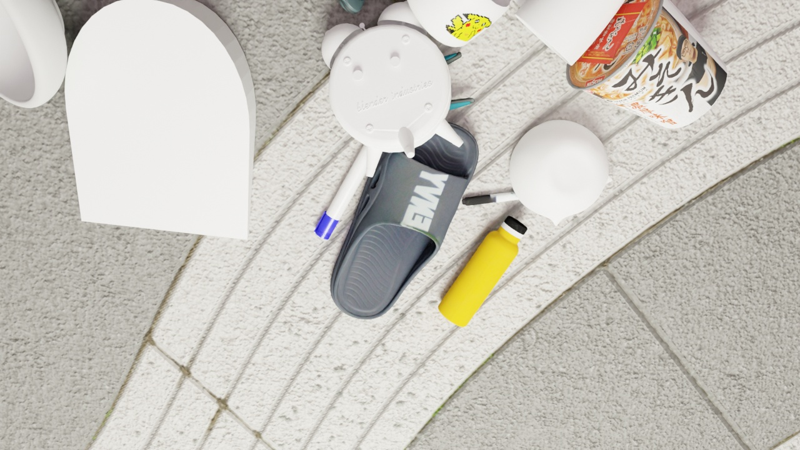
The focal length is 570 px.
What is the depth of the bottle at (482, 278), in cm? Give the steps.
Edges: (518, 221), (448, 321)
Real size parallel to the image plane ~ 14.8 cm
Size in pixels = sqrt((518 - 448)**2 + (321 - 221)**2) = 122 px
Depth = focal length * real size / size in pixels = 570 * 14.8 / 122 = 69.1 cm
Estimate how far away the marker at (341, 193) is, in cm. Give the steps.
Edges: (366, 149), (317, 235)
Real size parallel to the image plane ~ 11.6 cm
Size in pixels = sqrt((366 - 317)**2 + (235 - 149)**2) = 99 px
Depth = focal length * real size / size in pixels = 570 * 11.6 / 99 = 66.8 cm
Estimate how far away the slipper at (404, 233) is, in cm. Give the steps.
Edges: (451, 124), (362, 319)
Real size parallel to the image plane ~ 24.6 cm
Size in pixels = sqrt((451 - 362)**2 + (319 - 124)**2) = 214 px
Depth = focal length * real size / size in pixels = 570 * 24.6 / 214 = 65.5 cm
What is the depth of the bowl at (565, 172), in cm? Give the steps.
Edges: (556, 119), (556, 224)
Real size parallel to the image plane ~ 11.9 cm
Size in pixels = 224 - 119 = 105 px
Depth = focal length * real size / size in pixels = 570 * 11.9 / 105 = 64.6 cm
